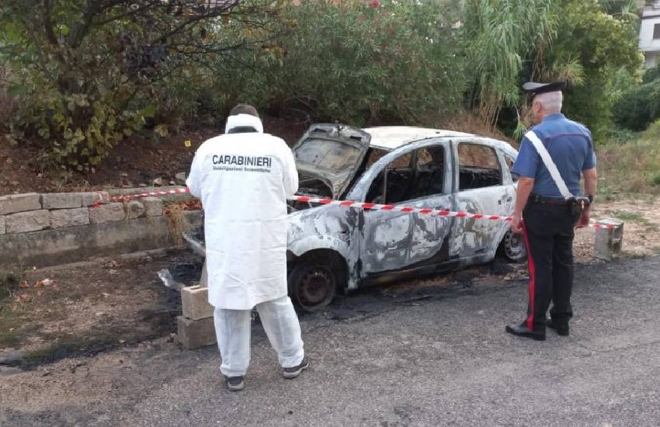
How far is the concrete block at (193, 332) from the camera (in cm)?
468.0
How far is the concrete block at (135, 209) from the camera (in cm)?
719.1
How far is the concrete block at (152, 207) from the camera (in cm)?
731.2
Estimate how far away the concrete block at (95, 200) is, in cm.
690.2
